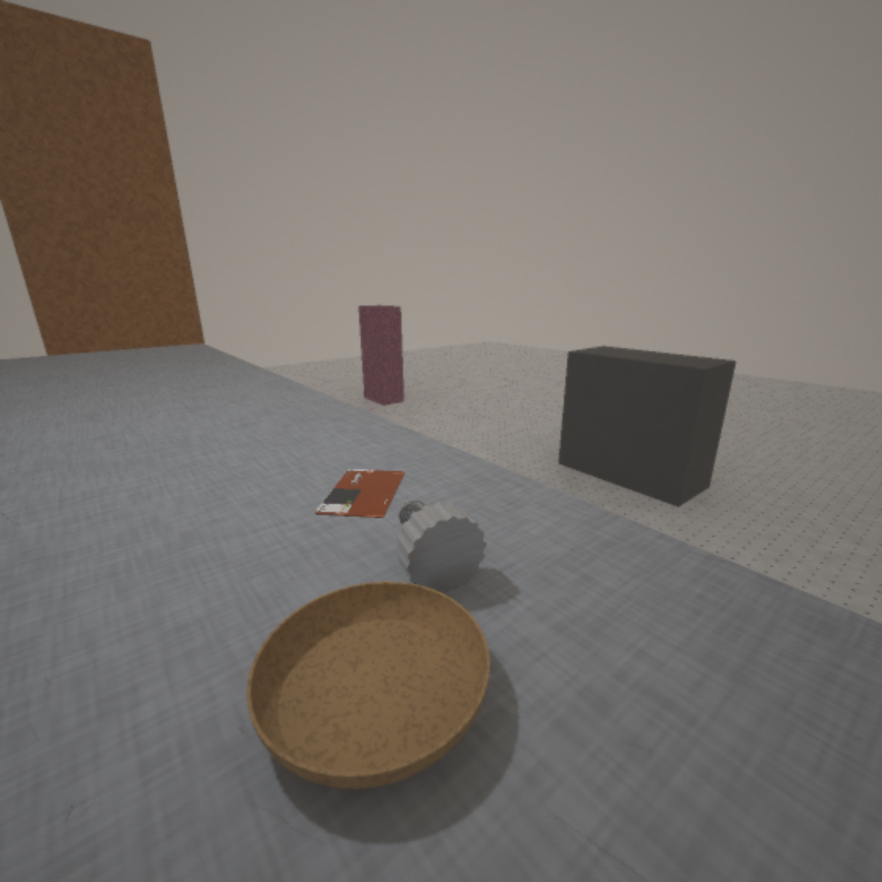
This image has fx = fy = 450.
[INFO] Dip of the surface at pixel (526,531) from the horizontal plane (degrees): 0 degrees
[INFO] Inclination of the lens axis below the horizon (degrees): 20 degrees
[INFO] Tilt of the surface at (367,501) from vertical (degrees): 90 degrees
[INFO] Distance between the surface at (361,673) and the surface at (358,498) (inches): 7.0 inches
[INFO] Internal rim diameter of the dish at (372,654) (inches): 3.7 inches
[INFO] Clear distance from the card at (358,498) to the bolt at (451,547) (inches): 1.8 inches
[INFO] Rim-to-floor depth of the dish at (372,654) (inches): 0.6 inches
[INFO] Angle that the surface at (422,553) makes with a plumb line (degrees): 0 degrees
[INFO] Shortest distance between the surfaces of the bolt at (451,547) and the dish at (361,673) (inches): 0.3 inches
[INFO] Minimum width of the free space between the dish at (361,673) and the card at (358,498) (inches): 4.1 inches
